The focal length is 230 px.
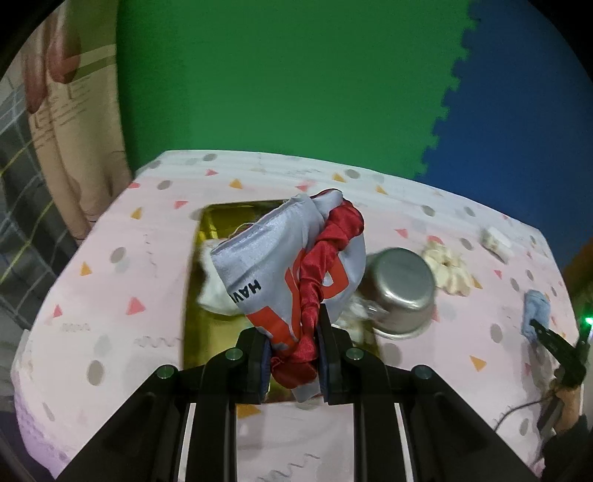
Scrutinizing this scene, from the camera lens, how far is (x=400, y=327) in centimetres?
23.5

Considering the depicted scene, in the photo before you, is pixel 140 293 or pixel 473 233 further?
pixel 473 233

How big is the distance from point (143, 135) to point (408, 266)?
2.258 feet

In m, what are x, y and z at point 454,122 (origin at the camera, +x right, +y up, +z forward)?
(0.333, 0.272, 0.336)

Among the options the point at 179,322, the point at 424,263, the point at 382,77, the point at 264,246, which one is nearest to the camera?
the point at 264,246

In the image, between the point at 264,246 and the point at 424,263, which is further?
the point at 424,263

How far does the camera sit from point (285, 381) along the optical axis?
9.6 cm

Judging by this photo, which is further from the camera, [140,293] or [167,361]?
[140,293]

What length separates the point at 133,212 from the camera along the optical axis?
0.34 m

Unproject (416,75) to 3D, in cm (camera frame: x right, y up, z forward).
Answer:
(22.8, 33.4, 28.9)

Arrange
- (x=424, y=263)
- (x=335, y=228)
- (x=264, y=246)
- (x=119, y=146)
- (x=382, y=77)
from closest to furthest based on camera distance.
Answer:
(x=264, y=246) → (x=335, y=228) → (x=424, y=263) → (x=382, y=77) → (x=119, y=146)

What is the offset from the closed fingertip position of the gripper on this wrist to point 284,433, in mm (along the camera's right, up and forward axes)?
(-11, -138, 35)

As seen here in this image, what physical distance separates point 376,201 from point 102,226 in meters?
0.51

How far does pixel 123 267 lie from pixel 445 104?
0.64 meters

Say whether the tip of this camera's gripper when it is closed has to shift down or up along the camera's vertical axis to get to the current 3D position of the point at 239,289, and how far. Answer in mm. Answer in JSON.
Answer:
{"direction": "up", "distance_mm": 20}

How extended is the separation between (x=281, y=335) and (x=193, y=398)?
1.75 inches

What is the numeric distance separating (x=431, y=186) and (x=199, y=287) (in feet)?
1.68

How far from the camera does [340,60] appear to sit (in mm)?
307

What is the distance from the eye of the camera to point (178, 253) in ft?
0.94

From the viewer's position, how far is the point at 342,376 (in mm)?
69

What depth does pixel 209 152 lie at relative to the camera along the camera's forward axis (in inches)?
18.62

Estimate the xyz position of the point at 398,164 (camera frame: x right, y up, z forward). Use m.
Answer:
(0.231, 0.195, 0.449)

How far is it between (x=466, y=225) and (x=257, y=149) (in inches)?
19.21

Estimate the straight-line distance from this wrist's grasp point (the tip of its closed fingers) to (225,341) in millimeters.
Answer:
130

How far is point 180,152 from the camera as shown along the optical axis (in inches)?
18.63

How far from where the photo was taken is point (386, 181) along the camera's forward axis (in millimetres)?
437

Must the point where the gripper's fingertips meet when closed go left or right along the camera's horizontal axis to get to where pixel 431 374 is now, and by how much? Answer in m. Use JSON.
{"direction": "right", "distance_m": 0.048}
